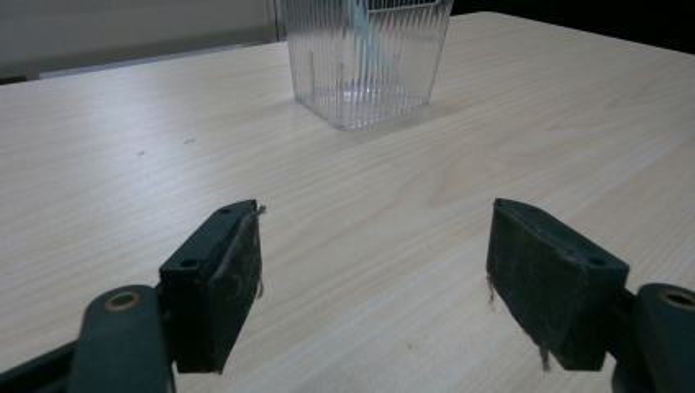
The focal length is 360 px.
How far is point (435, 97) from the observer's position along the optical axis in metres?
0.336

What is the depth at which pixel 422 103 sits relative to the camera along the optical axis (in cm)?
31.3

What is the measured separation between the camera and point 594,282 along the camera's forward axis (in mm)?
65

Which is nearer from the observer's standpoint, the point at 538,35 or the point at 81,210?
the point at 81,210

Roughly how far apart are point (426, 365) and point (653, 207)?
0.613ft

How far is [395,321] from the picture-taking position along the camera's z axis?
0.486 feet

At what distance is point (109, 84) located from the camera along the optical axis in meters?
0.339

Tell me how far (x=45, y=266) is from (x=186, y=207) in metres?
0.067

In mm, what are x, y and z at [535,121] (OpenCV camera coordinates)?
(161, -64, 304)

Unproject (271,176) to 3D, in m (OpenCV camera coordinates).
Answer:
(-0.049, -0.013, 0.226)

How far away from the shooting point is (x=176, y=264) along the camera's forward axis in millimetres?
66

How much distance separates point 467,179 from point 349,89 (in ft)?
0.343

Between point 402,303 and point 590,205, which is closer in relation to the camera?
point 402,303

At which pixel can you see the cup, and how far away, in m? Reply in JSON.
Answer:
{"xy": [366, 56], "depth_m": 0.248}

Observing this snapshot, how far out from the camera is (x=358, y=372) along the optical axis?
0.131 meters

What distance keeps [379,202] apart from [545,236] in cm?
13.5

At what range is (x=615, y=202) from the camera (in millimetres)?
219

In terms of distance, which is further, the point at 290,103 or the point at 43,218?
the point at 290,103
